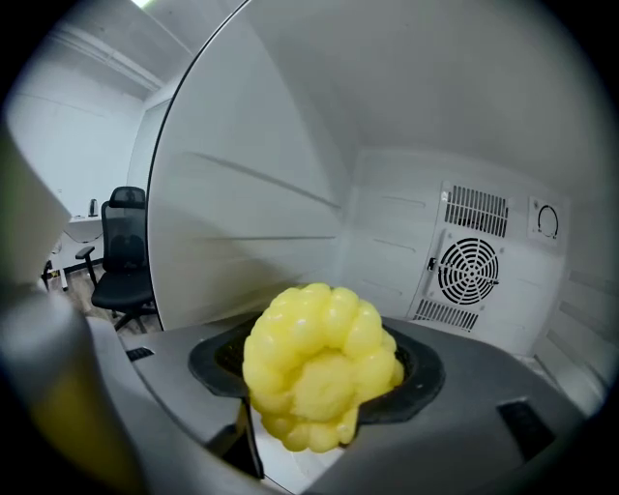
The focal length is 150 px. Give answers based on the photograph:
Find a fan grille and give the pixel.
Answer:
(468,271)

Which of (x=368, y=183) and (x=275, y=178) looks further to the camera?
(x=368, y=183)

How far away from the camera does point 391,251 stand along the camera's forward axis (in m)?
0.172

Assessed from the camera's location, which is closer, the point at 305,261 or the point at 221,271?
the point at 221,271

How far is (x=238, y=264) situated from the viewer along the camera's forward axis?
0.281ft

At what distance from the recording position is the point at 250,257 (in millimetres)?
93

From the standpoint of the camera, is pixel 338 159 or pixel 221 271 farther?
pixel 338 159

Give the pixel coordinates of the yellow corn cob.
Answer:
(320, 365)

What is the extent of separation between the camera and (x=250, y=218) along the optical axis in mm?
85

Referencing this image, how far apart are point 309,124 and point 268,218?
0.086m

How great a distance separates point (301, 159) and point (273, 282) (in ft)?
0.339

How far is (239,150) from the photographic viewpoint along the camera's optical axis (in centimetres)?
6.7

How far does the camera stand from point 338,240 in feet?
0.655

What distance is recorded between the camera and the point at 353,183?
7.27 inches

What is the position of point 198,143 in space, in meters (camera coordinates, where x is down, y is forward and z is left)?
(-0.047, 0.049, 0.051)

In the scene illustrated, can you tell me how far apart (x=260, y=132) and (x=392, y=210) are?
0.543 feet

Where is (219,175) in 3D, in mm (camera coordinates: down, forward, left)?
(-35, 63, 46)

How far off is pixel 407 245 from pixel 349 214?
86 millimetres

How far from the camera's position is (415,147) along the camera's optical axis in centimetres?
12.9
